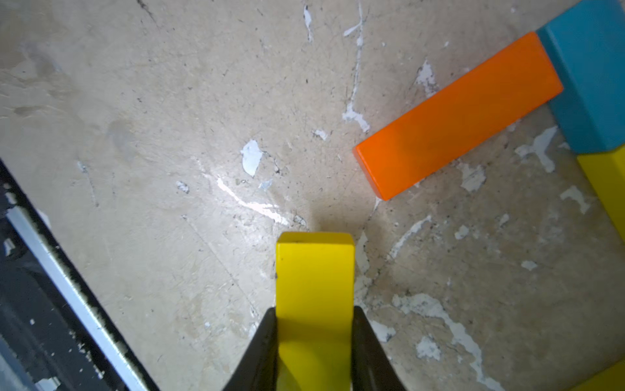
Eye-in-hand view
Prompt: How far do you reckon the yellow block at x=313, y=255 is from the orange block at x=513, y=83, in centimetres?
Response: 11.2cm

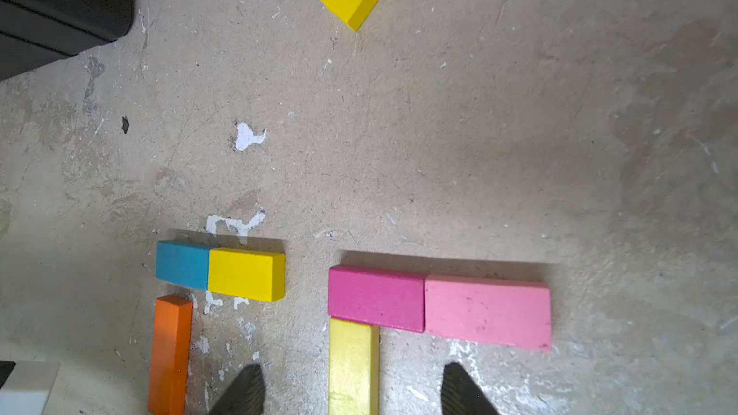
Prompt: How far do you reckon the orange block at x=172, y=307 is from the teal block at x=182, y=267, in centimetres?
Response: 3.3cm

